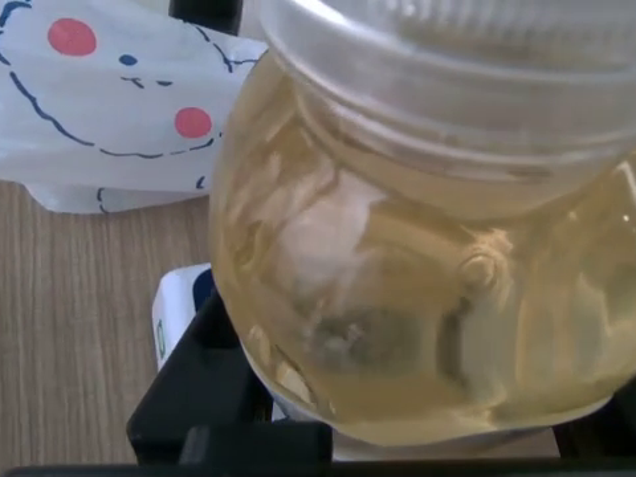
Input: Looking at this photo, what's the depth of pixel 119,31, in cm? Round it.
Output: 17 cm
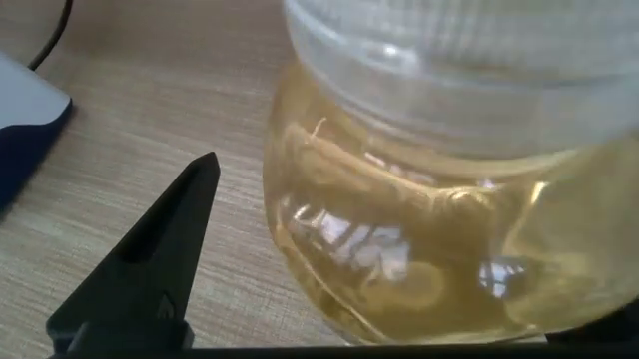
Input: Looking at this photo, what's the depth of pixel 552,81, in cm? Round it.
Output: 21 cm
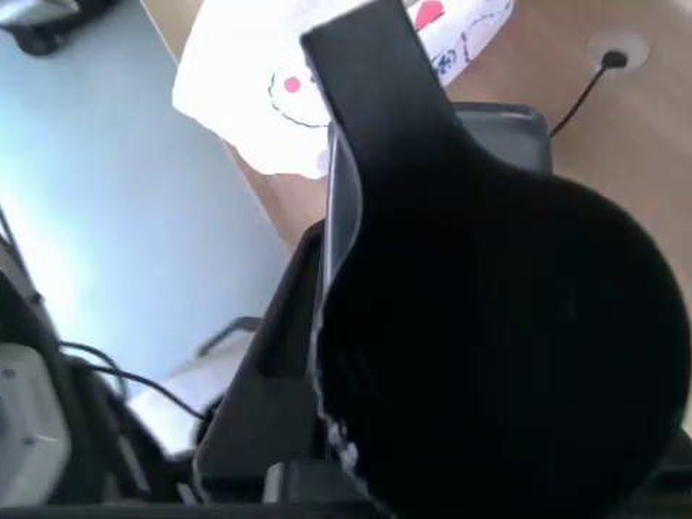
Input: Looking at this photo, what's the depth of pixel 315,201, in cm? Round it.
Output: 47 cm
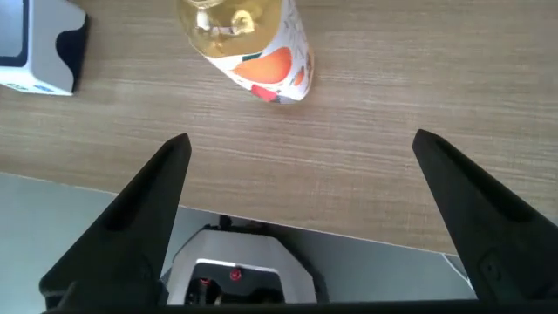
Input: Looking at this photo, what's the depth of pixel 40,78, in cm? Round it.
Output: 30 cm
